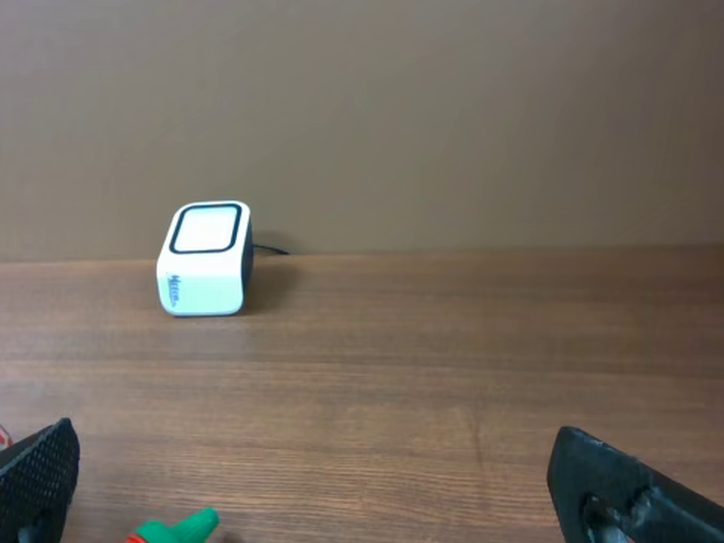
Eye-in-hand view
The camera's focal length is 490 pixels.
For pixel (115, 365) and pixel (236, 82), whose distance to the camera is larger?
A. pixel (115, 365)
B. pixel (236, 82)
B. pixel (236, 82)
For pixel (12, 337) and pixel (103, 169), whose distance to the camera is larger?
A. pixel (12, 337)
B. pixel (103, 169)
B. pixel (103, 169)
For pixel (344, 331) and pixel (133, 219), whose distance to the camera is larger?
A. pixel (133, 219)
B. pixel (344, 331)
A. pixel (133, 219)
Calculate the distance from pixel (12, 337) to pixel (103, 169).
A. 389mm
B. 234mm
B. 234mm
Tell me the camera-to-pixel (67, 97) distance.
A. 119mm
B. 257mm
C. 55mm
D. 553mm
D. 553mm
